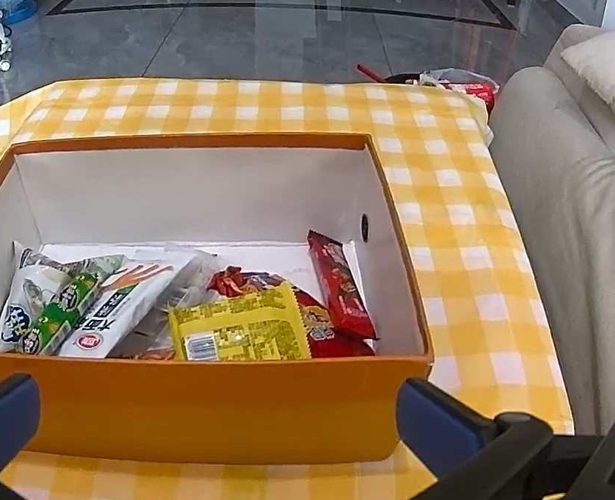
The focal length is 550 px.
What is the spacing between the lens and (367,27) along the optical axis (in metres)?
2.071

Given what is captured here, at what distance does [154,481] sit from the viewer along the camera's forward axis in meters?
0.326

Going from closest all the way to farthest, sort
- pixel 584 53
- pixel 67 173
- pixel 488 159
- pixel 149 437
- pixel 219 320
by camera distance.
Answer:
pixel 149 437 < pixel 219 320 < pixel 67 173 < pixel 488 159 < pixel 584 53

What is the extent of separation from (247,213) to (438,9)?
222.7 cm

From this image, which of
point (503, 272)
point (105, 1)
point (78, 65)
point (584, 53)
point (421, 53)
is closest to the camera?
point (503, 272)

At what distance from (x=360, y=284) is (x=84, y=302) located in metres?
0.224

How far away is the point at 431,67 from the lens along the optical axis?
1823mm

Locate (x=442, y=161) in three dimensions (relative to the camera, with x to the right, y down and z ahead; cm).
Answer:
(15.5, -9.9, 61.5)

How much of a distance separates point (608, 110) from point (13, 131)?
0.883 meters

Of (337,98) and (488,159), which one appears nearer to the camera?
(488,159)

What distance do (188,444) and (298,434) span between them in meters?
0.067

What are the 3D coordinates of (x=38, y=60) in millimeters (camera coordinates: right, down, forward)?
(-960, -703, 1777)

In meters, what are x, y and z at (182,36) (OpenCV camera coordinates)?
(-0.443, -0.793, 1.917)

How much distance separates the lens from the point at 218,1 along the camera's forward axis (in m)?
2.245

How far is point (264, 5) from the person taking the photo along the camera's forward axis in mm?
2209

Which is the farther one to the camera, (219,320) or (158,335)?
(158,335)

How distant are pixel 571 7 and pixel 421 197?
7.544 feet

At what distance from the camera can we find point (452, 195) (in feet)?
1.869

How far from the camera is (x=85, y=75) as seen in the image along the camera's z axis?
5.465 feet

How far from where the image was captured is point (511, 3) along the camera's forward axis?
2467 millimetres

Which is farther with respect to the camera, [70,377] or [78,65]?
[78,65]

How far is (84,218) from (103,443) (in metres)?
0.217

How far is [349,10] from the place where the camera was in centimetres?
219.6
